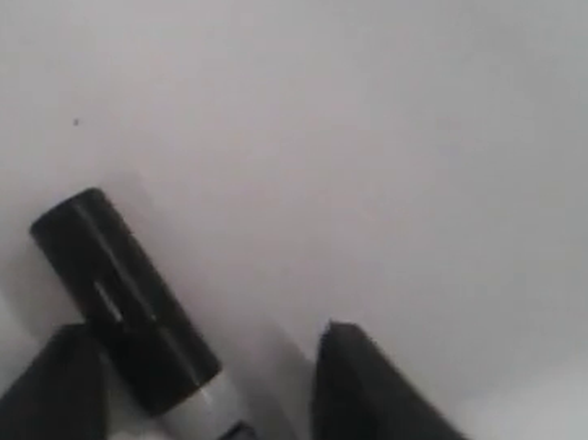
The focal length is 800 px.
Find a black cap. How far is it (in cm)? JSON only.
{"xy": [153, 341], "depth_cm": 12.8}
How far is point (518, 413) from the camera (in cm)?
13.9
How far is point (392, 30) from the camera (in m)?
0.150
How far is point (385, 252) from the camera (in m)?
0.143
